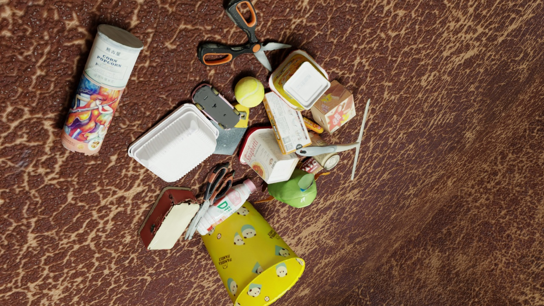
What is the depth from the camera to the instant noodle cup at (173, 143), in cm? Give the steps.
Edges: (146, 168), (208, 119)
Physical span across the line of sight ≈ 17.0 cm
Span in the image = √((208 - 146)² + (168 - 119)²) = 79 px
Focal length ≈ 390 px
Depth = focal length · physical span / span in the image = 390 · 17.0 / 79 = 83.9 cm
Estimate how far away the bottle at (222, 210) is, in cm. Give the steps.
Edges: (197, 231), (252, 183)
Physical span across the line of sight ≈ 20.3 cm
Span in the image = √((252 - 197)² + (231 - 183)²) = 73 px
Depth = focal length · physical span / span in the image = 390 · 20.3 / 73 = 108.5 cm
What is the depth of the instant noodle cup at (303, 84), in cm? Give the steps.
Edges: (280, 64), (318, 99)
Physical span across the line of sight ≈ 11.3 cm
Span in the image = √((318 - 280)² + (99 - 64)²) = 52 px
Depth = focal length · physical span / span in the image = 390 · 11.3 / 52 = 84.8 cm
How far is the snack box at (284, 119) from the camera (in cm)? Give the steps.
Edges: (271, 91), (294, 151)
Physical span across the line of sight ≈ 15.4 cm
Span in the image = √((294 - 271)² + (151 - 91)²) = 64 px
Depth = focal length · physical span / span in the image = 390 · 15.4 / 64 = 93.8 cm
